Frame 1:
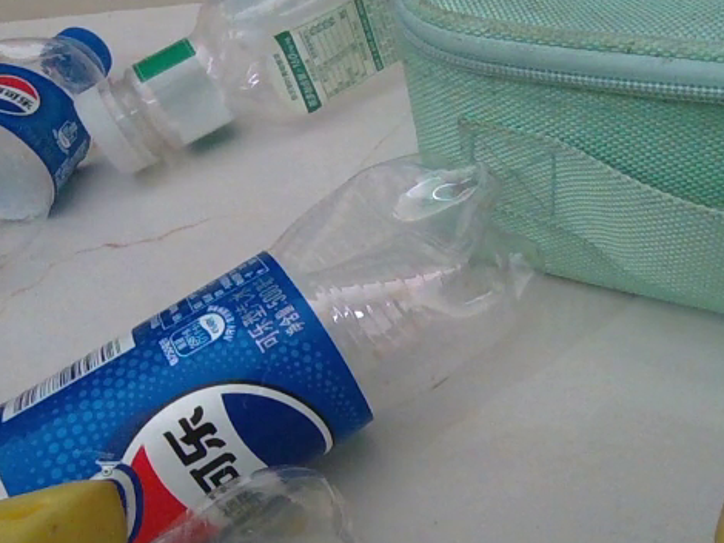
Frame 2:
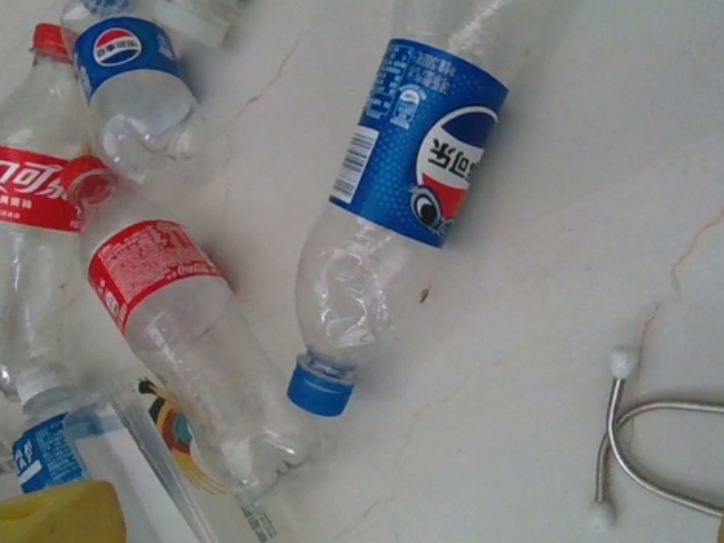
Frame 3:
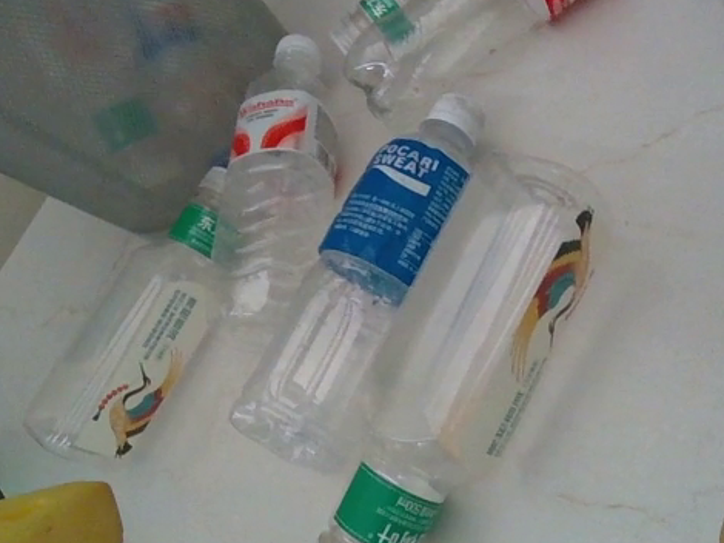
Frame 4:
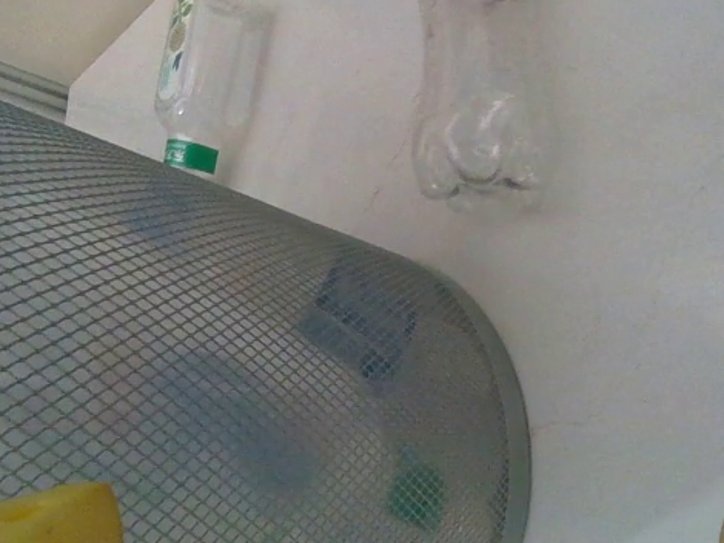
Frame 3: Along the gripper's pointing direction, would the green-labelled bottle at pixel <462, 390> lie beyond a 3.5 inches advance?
Yes.
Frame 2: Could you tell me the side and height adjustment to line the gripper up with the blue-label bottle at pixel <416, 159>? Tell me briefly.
0.1 inches left and 0.4 inches up, roughly.
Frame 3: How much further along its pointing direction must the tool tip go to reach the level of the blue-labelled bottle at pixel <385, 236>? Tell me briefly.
Something like 7.9 inches.
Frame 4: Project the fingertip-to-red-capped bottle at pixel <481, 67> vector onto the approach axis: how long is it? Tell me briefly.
9.7 inches or so.
